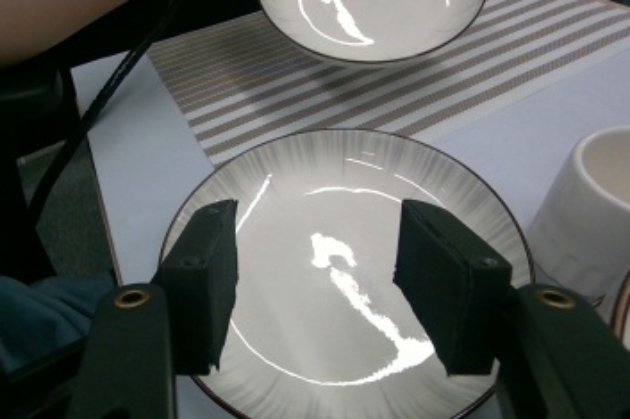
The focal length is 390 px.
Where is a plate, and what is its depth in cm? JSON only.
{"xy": [354, 27], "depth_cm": 36.4}
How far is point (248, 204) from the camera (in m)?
0.248
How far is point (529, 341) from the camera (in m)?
0.060
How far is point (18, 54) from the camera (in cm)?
29.0
